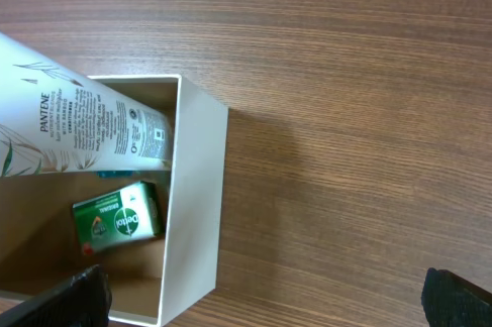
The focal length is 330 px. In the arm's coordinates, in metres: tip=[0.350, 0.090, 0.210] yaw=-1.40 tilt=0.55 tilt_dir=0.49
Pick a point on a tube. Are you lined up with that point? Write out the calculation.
Tube: pixel (45, 122)
Where the gripper would land: (319, 220)
Error right in the image ≈ -0.137 m
Error up in the image ≈ 0.063 m
Image right, in the arm's axes = (cos(yaw), sin(yaw)) = (cos(-1.40), sin(-1.40)) = (0.170, -0.985)
Image up, in the arm's axes = (-sin(yaw), cos(yaw)) = (0.985, 0.170)
Move = error right × image right + error up × image up = -0.137 × (0.170, -0.985) + 0.063 × (0.985, 0.170) = (0.039, 0.146) m
Target = tip + move = (0.350, 0.090) + (0.039, 0.146) = (0.389, 0.236) m
Length of the move = √(0.039² + 0.146²) = 0.151 m
Lined up (within 0.02 m)? 0.151 ≥ 0.02, so no
